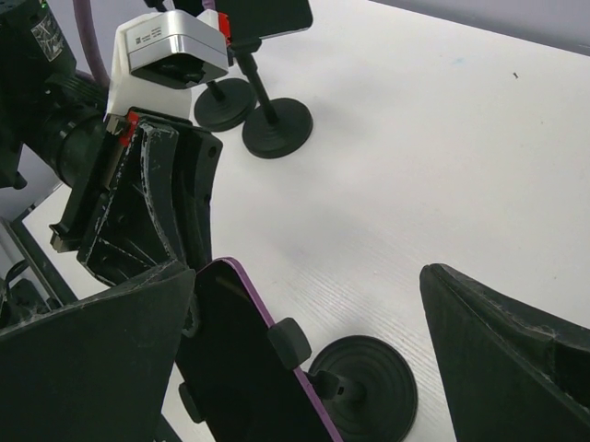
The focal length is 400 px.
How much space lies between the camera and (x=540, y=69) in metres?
0.53

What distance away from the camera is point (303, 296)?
47.3 centimetres

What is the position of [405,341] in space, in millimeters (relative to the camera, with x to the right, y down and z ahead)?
(116, 126, 413)

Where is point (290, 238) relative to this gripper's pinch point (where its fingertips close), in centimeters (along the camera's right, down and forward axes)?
(-0.9, 0.4, 36.9)

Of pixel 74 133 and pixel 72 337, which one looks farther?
pixel 74 133

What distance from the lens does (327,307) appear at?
45.8 centimetres

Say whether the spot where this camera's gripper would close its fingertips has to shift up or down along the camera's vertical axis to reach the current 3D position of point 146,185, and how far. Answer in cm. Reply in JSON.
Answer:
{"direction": "up", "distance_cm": 3.7}

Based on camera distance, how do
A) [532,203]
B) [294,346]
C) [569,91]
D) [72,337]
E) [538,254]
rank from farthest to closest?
[569,91] → [532,203] → [538,254] → [294,346] → [72,337]

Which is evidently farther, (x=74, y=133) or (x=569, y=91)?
(x=569, y=91)

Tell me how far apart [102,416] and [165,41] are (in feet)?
0.59

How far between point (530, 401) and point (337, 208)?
0.45 metres

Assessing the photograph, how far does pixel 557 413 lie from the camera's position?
67mm

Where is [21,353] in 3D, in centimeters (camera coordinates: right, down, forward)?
(-4.4, 2.1, 6.5)

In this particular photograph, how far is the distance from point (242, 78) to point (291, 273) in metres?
0.40

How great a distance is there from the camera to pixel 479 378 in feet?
0.32

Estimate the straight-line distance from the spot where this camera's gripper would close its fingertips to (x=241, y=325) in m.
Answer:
0.10

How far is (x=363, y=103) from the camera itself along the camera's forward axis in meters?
0.60

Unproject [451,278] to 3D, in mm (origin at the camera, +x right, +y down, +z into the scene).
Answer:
(48, 18, 120)

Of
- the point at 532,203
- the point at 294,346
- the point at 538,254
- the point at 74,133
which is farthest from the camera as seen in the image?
the point at 532,203

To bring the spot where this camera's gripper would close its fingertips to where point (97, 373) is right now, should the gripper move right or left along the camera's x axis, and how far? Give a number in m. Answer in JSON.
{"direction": "left", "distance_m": 0.046}

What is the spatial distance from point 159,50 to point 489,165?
16.48 inches

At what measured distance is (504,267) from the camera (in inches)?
16.47

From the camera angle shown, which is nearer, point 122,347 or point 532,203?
point 122,347

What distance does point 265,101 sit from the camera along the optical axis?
57.0cm

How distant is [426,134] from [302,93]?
0.725 ft

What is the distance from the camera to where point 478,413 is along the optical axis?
98mm

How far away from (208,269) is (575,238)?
1.289ft
